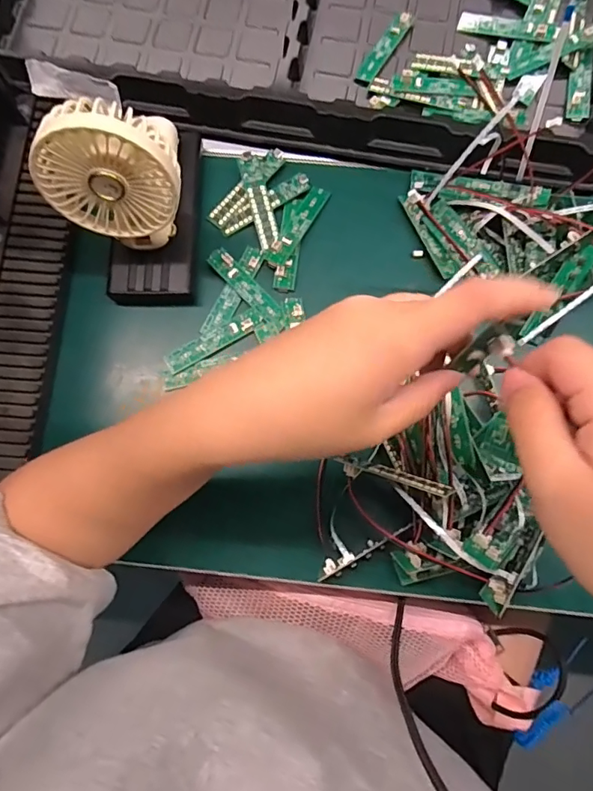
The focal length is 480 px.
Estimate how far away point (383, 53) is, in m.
0.426
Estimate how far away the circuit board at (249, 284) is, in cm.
39.4
